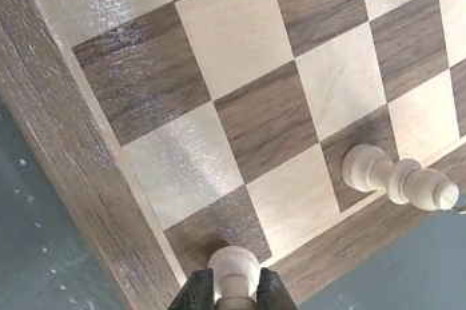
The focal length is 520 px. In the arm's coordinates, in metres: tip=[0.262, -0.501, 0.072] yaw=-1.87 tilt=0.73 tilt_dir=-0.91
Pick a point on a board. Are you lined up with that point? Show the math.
Board: pixel (334, 30)
Going straight down, the gripper lands at: (237, 284)
Offset right in the image ≈ 0.046 m
Offset up in the image ≈ 0.071 m
Image right, in the arm's axes = (cos(yaw), sin(yaw)) = (cos(-1.87), sin(-1.87)) = (-0.295, -0.956)
Image up, in the arm's axes = (-sin(yaw), cos(yaw)) = (0.956, -0.295)
Move = offset right × image right + offset up × image up = 0.046 × (-0.295, -0.956) + 0.071 × (0.956, -0.295) = (0.054, -0.065) m
New position = tip + move = (0.262, -0.501) + (0.054, -0.065) = (0.316, -0.566) m
Length of the move = √(0.054² + (-0.065)²) = 0.085 m
Lined up (within 0.02 m)? 0.085 ≥ 0.02, so no
